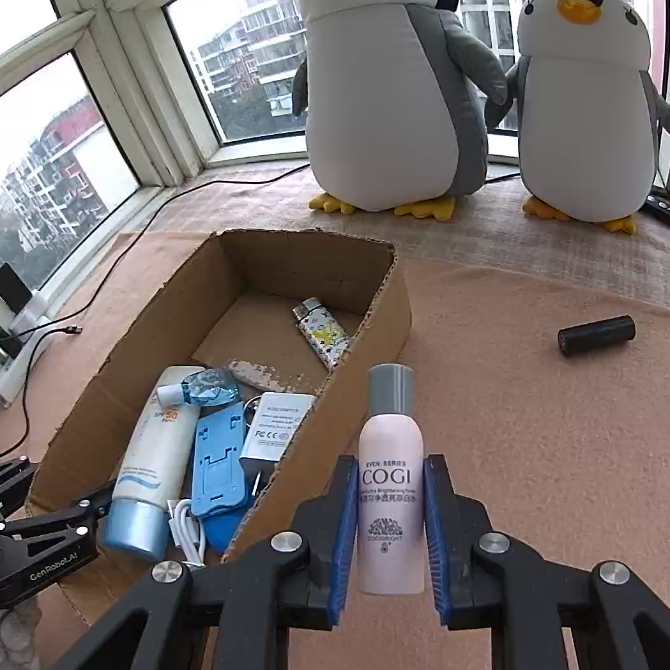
<question>With one ping from a sonar on the camera, would it pick up the echo off the pink COGI bottle seen at (391, 452) after the one off the black cylinder seen at (596, 335)?
1: yes
2: no</question>
<answer>2</answer>
<question>Hit the black cylinder seen at (596, 335) sideways toward the farthest side edge of the frame. Which way is that, left or right?
1: left
2: right</question>
<answer>1</answer>
<question>A card covers exactly one half of the image, left or right. Which half must it be if the black cylinder seen at (596, 335) is showing?
1: left
2: right</question>
<answer>1</answer>
<question>If you crop this photo a little at a time from the top edge, which of the pink COGI bottle seen at (391, 452) or the black cylinder seen at (596, 335) gets cut off first?
1: the pink COGI bottle
2: the black cylinder</question>
<answer>2</answer>
